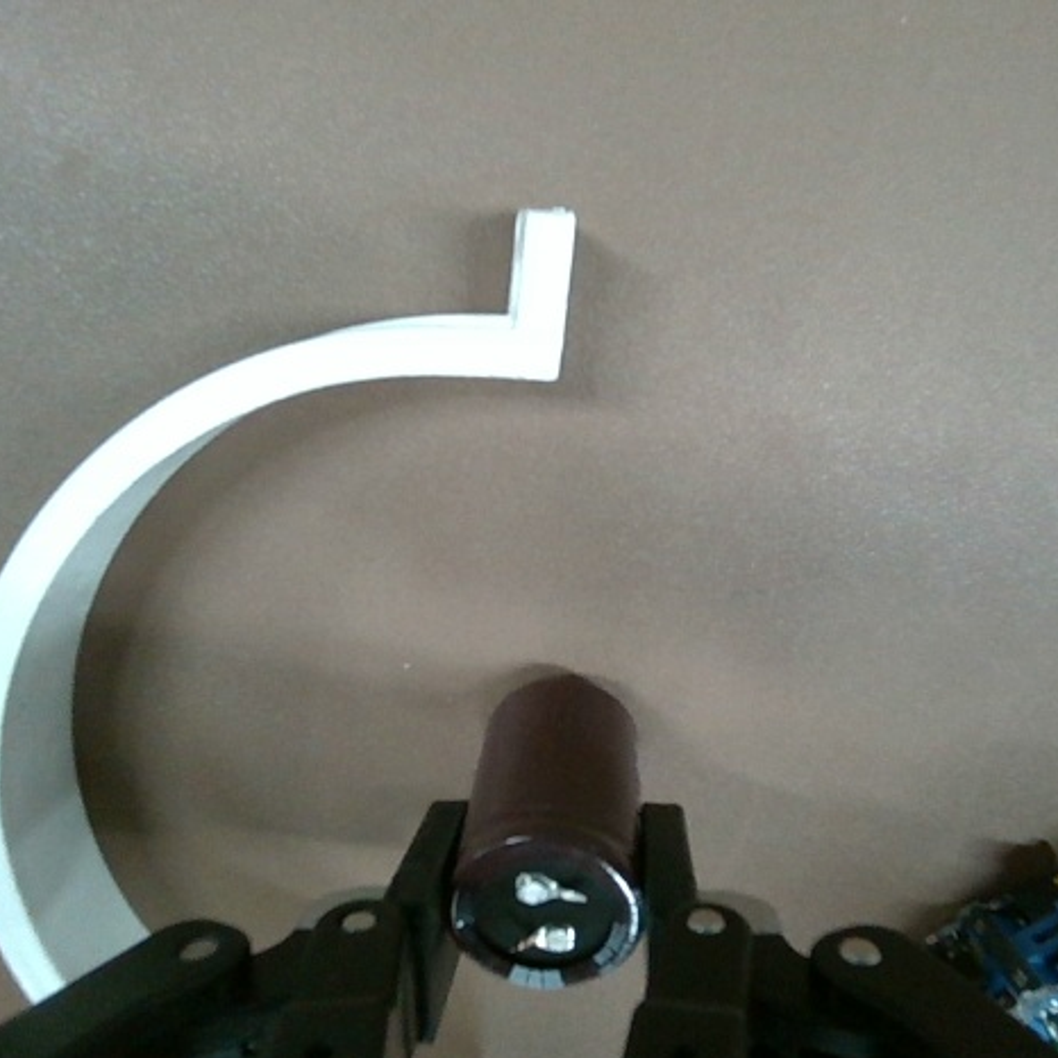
Please work out how wide the capacitor at (548, 895) is.

2.5 centimetres

Work out how long the capacitor at (548, 895) is.

5.3 centimetres

What's the camera's distance to the capacitor at (548, 895)?

12.0 centimetres

